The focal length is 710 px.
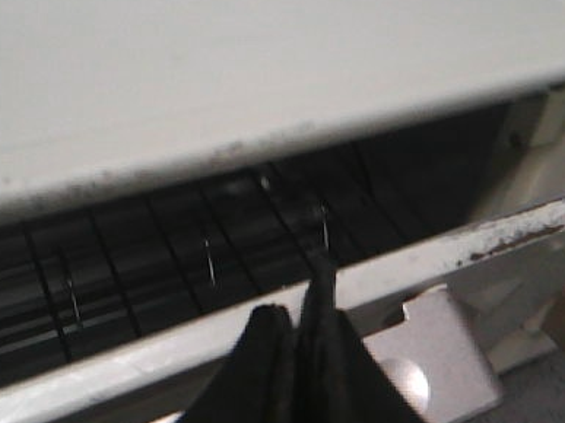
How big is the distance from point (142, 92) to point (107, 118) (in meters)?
0.012

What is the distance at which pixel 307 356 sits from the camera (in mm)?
114

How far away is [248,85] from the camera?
0.159 m

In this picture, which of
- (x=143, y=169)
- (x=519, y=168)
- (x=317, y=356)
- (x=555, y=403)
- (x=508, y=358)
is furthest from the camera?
(x=555, y=403)

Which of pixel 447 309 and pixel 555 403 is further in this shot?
pixel 555 403

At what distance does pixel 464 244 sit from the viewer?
7.52 inches

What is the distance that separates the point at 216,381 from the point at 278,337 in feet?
0.057

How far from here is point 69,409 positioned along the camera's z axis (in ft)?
0.490

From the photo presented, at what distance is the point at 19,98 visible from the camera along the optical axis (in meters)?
0.148

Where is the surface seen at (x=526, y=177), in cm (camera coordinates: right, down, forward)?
(7.7, -1.1, 22.4)

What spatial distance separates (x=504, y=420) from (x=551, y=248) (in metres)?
0.148

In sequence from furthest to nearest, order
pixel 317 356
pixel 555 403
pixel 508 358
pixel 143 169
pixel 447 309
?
pixel 555 403 > pixel 508 358 > pixel 447 309 > pixel 143 169 > pixel 317 356

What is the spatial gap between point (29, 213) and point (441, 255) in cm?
10.5

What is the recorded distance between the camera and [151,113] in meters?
0.148

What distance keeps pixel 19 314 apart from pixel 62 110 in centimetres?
18.0

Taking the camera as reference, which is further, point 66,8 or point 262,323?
point 66,8

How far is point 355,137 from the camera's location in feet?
0.521

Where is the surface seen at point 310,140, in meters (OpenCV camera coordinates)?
(0.006, -0.015, 0.152)

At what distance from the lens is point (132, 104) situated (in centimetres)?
15.0

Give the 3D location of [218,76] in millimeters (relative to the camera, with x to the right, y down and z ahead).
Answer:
(-14, -30, 161)

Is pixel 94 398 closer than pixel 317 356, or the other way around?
pixel 317 356

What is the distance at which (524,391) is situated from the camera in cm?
33.9

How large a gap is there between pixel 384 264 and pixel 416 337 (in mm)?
20
